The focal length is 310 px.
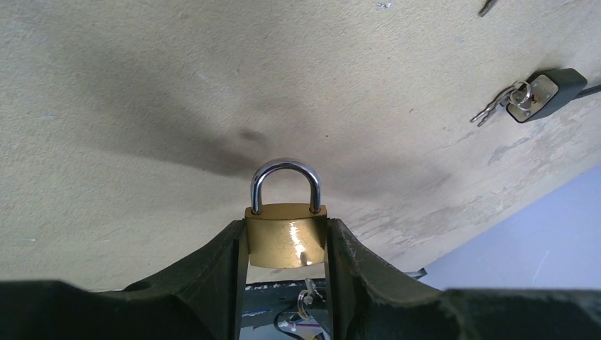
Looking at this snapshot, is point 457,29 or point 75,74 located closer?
point 75,74

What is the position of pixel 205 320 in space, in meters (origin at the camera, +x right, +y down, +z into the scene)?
(-0.027, 0.040, 0.083)

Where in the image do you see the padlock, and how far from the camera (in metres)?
[287,241], 0.140 metres

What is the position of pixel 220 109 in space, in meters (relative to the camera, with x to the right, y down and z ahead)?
(-0.034, -0.026, 0.123)

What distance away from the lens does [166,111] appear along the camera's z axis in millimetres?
114

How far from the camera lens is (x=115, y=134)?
0.113 m

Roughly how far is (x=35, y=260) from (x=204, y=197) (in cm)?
8.9

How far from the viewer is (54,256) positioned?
0.513 ft

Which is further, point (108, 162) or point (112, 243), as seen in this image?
point (112, 243)

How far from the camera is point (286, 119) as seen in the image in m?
0.142

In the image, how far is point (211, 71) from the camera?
108 mm

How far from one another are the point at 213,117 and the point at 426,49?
10.1 cm

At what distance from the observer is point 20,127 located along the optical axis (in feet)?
0.322

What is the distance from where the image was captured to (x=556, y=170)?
42.4 cm

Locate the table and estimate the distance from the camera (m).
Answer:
[141,106], 0.109 m

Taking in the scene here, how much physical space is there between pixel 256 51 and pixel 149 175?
74mm

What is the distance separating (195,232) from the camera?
0.622ft

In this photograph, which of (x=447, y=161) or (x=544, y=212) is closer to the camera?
(x=447, y=161)

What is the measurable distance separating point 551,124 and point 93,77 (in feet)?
1.138
